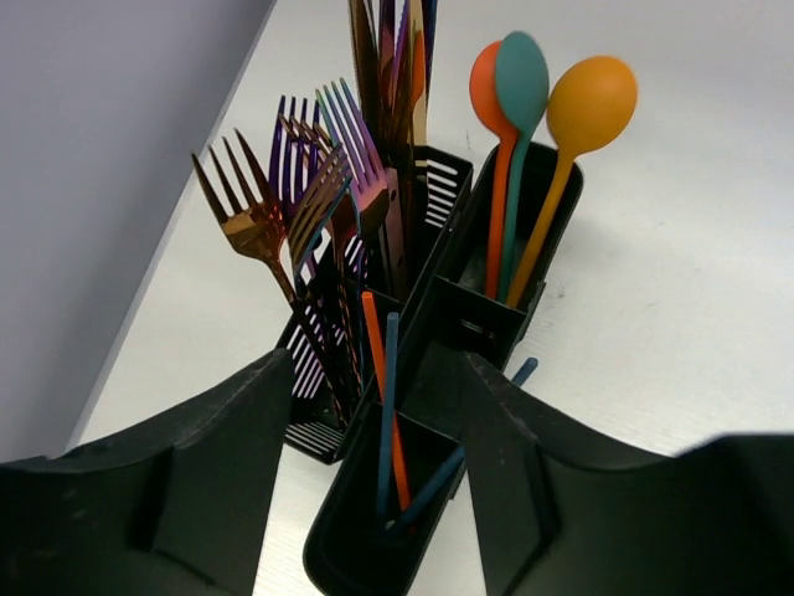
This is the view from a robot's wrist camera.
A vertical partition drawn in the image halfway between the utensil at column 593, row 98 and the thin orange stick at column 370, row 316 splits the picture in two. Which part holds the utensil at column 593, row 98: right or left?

right

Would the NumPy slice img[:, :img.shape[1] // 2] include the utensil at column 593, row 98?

no

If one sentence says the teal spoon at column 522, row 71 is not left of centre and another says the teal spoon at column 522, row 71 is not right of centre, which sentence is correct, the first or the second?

the first

